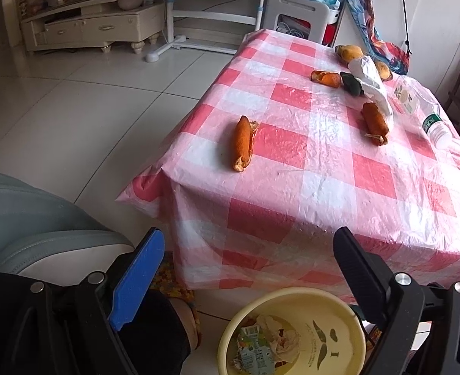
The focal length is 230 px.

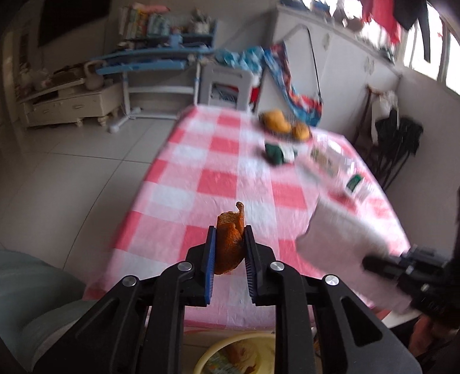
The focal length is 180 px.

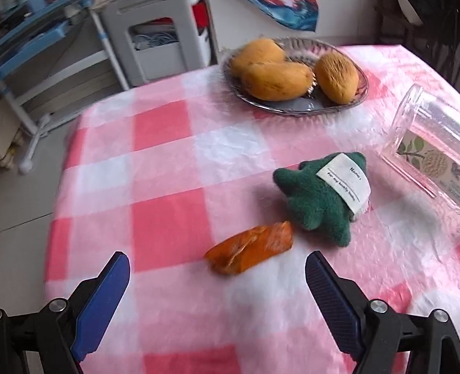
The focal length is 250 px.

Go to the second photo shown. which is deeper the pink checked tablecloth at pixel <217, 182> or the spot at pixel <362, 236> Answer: the pink checked tablecloth at pixel <217, 182>
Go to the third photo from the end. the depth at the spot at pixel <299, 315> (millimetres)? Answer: 415 mm
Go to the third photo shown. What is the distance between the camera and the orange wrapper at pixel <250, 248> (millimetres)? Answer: 132 mm
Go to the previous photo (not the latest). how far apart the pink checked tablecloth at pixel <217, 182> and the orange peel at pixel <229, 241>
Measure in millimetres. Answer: 165 mm
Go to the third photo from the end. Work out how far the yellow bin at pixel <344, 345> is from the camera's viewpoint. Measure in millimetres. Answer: 292 mm
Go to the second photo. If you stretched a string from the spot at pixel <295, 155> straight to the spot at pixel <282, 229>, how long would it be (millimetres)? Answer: 172 mm
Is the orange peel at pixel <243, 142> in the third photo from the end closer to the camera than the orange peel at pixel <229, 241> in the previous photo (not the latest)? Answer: no
